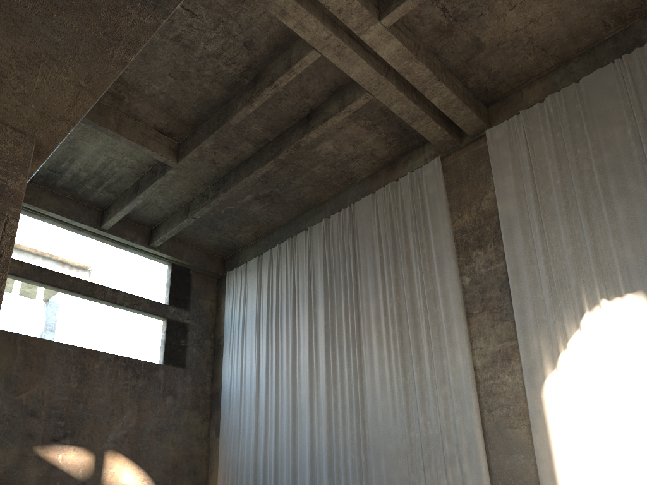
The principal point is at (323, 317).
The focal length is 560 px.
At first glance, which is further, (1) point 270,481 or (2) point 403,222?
(1) point 270,481

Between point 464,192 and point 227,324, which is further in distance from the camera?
point 227,324

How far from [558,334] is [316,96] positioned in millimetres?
6561

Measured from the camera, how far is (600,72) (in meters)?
9.82

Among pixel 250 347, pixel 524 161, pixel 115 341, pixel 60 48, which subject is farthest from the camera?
pixel 115 341

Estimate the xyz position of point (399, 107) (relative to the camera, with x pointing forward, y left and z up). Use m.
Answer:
(10.82, -1.47, 4.09)

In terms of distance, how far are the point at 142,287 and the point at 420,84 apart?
1369 inches

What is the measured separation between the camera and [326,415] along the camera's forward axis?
1237 centimetres

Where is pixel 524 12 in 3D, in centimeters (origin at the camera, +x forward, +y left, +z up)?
(955, -345, 524)

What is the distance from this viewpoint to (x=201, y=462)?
50.0 feet

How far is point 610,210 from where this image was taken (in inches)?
358

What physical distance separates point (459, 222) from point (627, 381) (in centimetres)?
461

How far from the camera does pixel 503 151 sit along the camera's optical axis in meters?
10.8

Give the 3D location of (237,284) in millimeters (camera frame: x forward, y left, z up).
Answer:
(16340, 2519, 973)

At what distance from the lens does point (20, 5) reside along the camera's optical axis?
312 centimetres

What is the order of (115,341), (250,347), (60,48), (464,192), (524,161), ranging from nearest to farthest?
(60,48)
(524,161)
(464,192)
(250,347)
(115,341)

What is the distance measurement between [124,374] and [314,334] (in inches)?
203

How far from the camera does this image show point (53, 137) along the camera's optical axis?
414cm

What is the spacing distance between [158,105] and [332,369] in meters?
6.68

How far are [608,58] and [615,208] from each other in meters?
3.06

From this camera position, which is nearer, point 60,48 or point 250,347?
point 60,48

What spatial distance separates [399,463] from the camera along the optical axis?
10739 mm

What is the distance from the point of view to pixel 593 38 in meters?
10.1
